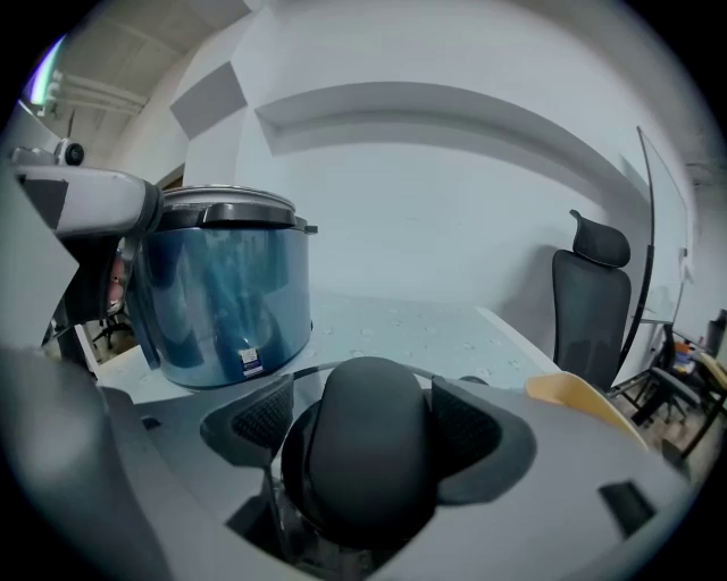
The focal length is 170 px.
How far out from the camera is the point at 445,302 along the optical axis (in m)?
0.610

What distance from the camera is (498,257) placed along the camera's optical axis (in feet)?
1.750

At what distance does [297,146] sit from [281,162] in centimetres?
9.1

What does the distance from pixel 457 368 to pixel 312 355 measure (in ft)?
0.750

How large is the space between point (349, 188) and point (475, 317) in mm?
591

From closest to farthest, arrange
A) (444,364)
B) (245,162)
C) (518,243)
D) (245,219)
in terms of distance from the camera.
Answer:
(245,219) < (444,364) < (245,162) < (518,243)

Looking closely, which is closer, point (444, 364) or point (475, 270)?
point (444, 364)

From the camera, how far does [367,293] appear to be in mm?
648

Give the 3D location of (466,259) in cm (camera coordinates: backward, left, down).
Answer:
(-55.8, -37.2, -12.5)

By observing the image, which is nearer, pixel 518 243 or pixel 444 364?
pixel 444 364

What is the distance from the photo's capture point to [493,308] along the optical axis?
0.582 meters

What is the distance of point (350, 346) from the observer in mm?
290

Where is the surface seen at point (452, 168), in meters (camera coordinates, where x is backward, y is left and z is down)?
(-0.482, -0.313, -0.439)

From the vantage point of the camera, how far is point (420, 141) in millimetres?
471

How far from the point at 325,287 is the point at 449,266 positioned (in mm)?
474

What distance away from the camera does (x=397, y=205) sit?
55.0 centimetres

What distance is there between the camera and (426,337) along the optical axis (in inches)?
12.93
